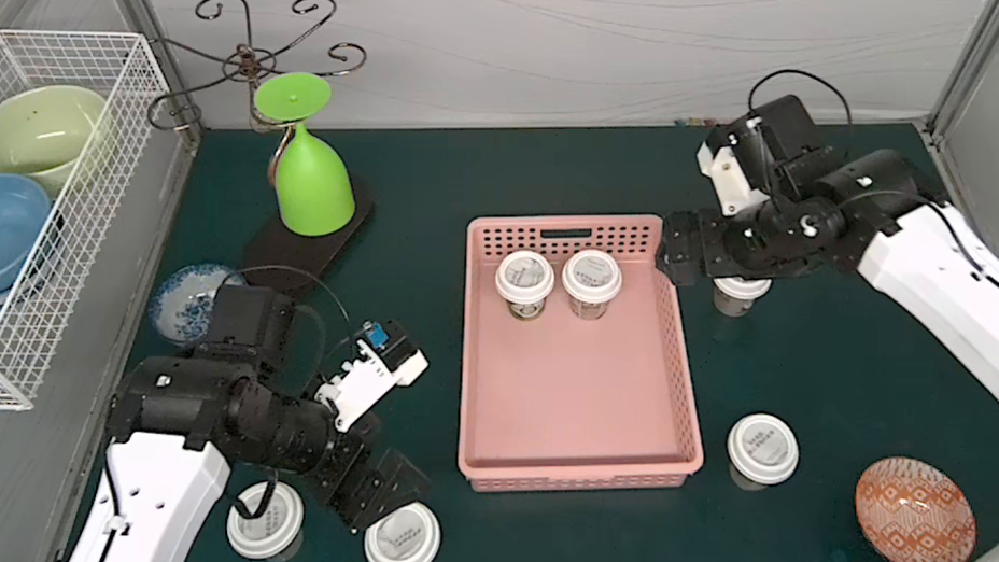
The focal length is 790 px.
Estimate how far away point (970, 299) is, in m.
0.496
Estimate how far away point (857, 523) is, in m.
0.810
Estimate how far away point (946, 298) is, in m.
0.503
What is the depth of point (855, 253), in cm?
54.5
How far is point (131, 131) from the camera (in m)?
0.759
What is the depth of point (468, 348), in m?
0.898
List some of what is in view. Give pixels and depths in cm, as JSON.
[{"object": "dark cup holder stand", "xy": [247, 62], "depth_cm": 85.1}, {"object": "green plastic goblet", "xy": [313, 191], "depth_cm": 85.4}]
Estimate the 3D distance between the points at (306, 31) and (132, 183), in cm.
25.3
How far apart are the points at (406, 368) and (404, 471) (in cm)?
8.3
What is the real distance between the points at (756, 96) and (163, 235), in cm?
91.2
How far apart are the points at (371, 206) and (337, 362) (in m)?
0.506
